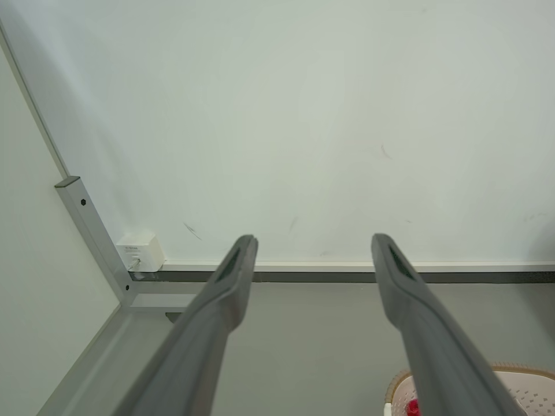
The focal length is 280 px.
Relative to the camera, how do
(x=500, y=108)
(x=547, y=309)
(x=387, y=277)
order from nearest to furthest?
(x=387, y=277) → (x=500, y=108) → (x=547, y=309)

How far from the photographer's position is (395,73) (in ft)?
1.65

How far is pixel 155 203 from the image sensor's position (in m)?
0.72

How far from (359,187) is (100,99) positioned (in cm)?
57.1

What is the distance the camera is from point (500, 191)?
1.882ft

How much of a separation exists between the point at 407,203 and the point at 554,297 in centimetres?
46.8

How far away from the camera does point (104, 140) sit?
658mm

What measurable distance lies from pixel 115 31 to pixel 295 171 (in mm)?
420

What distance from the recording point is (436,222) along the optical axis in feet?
2.08

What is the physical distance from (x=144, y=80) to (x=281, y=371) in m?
0.64

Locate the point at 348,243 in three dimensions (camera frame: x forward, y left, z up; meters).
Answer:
(0.700, -0.181, -0.090)

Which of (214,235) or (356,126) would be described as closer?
(356,126)

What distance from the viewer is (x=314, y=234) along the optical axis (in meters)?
0.70

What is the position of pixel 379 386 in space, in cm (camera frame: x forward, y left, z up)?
(51.0, -19.6, -34.6)

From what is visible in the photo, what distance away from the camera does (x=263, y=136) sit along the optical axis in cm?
60.0

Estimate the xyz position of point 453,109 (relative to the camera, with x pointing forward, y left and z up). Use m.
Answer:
(0.514, -0.337, 0.191)

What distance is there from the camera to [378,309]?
0.67 m

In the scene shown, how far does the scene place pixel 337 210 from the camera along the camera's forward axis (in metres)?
0.66

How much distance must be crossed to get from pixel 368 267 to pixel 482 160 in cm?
35.9

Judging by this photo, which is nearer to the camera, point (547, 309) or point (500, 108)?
point (500, 108)

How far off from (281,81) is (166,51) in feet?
0.71

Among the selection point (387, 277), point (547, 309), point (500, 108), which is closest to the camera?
point (387, 277)

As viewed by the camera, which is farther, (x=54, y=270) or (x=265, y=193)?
(x=265, y=193)
